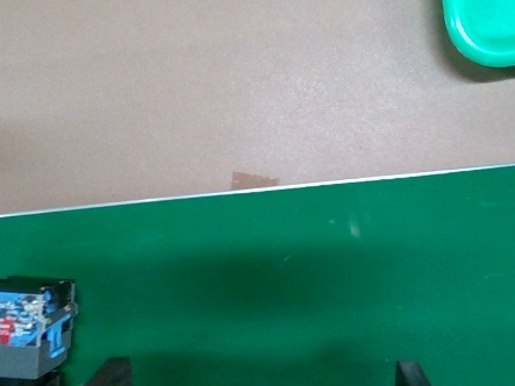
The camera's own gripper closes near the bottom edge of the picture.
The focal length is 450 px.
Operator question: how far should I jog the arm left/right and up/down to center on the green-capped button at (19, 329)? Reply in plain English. 10.8 centimetres to the left and 0.5 centimetres up to line up with the green-capped button at (19, 329).
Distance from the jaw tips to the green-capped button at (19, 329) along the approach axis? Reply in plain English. 2.8 centimetres in the pointing direction.
